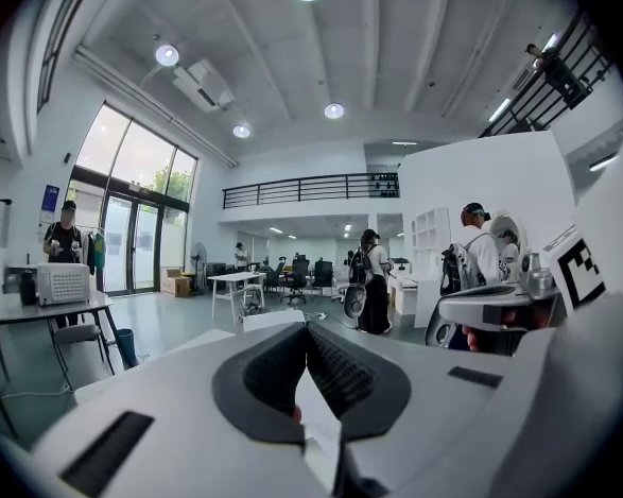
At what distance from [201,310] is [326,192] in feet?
16.583

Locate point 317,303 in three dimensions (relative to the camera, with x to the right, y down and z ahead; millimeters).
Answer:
(174, 1443, 4172)

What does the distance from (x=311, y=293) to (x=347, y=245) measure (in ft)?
11.393

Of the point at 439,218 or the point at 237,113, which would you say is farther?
the point at 237,113

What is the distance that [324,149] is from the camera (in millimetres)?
5596

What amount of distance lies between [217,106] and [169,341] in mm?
6102

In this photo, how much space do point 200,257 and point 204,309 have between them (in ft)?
6.967

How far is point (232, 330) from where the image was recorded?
2.325 m

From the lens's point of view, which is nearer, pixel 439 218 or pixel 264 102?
pixel 439 218

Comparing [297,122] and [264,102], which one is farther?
[297,122]

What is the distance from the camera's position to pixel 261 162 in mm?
6003

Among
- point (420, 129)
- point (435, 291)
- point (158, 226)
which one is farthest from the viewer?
point (420, 129)

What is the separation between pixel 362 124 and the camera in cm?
513.1

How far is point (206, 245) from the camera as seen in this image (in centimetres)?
532.8

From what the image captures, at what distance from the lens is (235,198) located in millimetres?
6089

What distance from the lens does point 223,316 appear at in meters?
2.837

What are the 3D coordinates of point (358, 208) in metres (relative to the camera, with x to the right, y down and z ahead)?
(1.533, -1.317, 5.088)

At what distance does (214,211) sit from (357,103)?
6.919 m

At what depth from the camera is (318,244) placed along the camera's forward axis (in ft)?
26.338

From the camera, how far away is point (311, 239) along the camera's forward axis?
8100 mm

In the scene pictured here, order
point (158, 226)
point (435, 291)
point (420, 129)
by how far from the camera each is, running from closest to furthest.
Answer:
point (435, 291) → point (158, 226) → point (420, 129)

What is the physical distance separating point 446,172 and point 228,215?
690.3 centimetres

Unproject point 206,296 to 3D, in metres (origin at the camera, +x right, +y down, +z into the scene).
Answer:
(-3.037, 1.411, 4.078)
